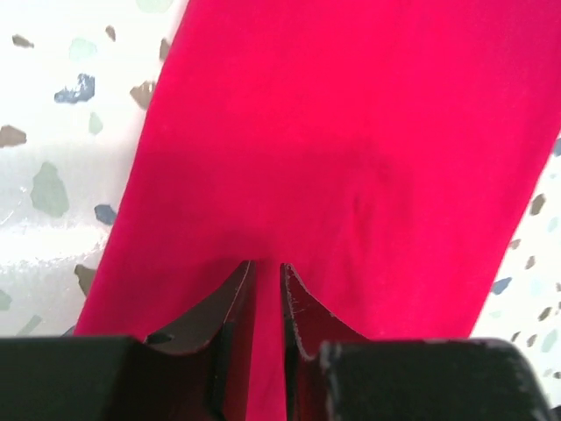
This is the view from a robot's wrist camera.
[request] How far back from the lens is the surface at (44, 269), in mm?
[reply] It's 136 mm away.
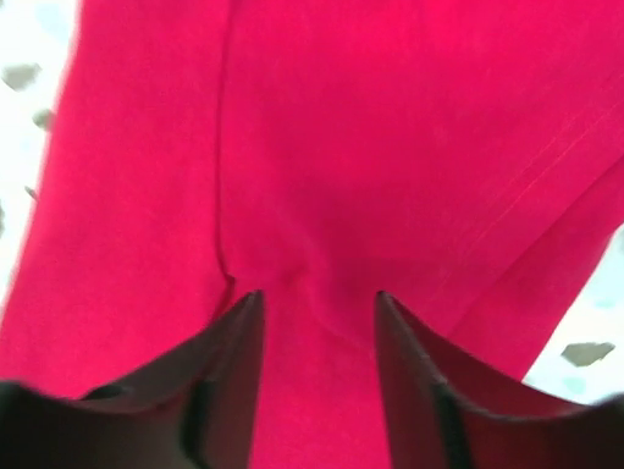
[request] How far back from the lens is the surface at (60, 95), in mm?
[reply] It's 203 mm away.
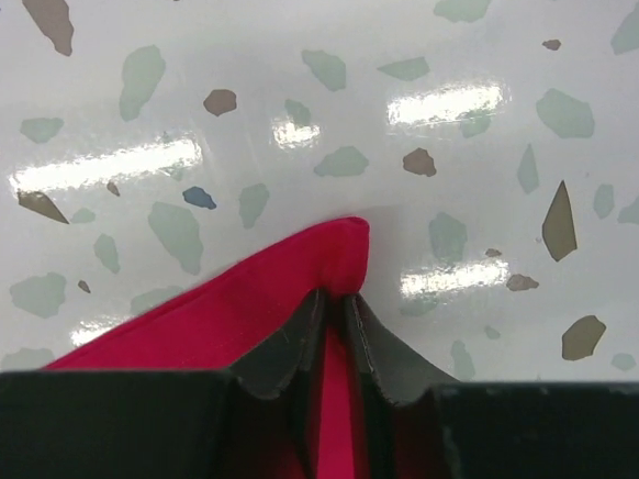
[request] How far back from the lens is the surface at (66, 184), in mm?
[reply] It's 145 mm away.
